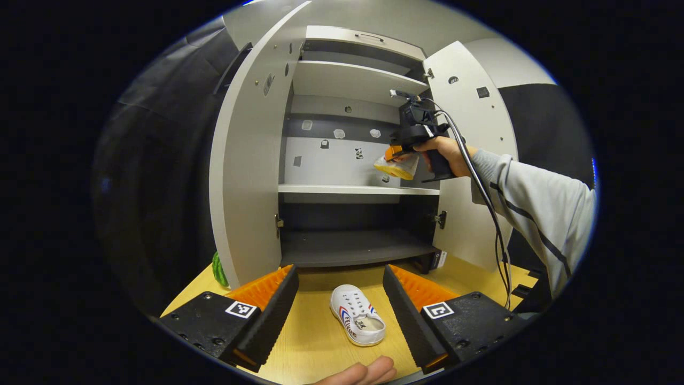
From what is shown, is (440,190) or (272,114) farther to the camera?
(440,190)

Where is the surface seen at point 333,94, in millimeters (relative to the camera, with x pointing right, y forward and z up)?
(-36, 587, 462)

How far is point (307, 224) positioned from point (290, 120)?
0.455 metres

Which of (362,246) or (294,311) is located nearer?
(294,311)

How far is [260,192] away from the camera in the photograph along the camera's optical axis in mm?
225

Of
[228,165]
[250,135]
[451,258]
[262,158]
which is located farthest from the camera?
[451,258]

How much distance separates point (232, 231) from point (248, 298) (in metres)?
0.072

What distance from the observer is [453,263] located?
19.46 inches

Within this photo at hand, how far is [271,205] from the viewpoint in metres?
0.295

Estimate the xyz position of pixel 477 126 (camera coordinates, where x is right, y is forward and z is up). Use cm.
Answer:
(32.4, 27.7, 18.3)

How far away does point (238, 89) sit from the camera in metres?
0.103

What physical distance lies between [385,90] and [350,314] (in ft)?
2.589

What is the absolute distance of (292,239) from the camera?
19.63 inches

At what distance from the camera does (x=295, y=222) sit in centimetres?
61.7

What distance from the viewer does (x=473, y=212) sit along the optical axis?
0.309 m

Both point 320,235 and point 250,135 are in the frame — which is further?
point 320,235

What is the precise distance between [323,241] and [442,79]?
71.3 cm

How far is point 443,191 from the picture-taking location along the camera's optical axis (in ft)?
1.382

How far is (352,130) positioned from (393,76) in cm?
29.6

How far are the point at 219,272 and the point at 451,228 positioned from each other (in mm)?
610

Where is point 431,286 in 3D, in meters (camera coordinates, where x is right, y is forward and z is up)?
(0.064, 0.093, -0.075)

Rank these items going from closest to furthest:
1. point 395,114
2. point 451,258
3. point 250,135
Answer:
point 250,135, point 451,258, point 395,114

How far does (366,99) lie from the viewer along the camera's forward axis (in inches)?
24.25
